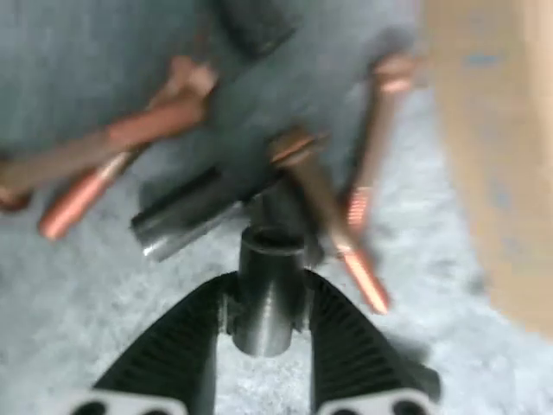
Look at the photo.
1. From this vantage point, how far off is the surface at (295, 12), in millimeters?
140 millimeters.
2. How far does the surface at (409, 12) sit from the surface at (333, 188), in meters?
0.072 meters.
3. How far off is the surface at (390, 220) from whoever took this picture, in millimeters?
163 millimeters.
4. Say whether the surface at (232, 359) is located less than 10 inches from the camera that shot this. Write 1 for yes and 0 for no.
1
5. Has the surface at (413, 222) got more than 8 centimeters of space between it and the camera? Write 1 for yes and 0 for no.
1
